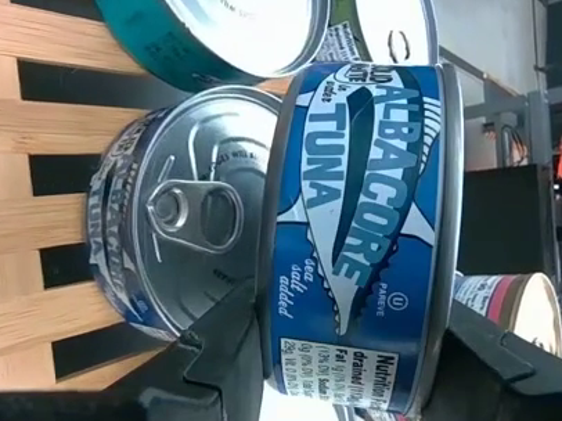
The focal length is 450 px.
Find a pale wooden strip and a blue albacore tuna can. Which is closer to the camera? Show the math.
Pale wooden strip: pixel (44, 316), depth ≈ 12.8 cm
Blue albacore tuna can: pixel (359, 237), depth ≈ 7.8 cm
Comparison: 7.8 < 12.8
Closer to the camera: blue albacore tuna can
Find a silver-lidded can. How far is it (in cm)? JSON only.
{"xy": [175, 198], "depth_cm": 12.3}
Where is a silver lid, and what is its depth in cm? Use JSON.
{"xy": [254, 15], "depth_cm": 15.1}
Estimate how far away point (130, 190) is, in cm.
11.7
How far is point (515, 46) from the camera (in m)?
3.771
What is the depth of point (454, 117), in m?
0.082
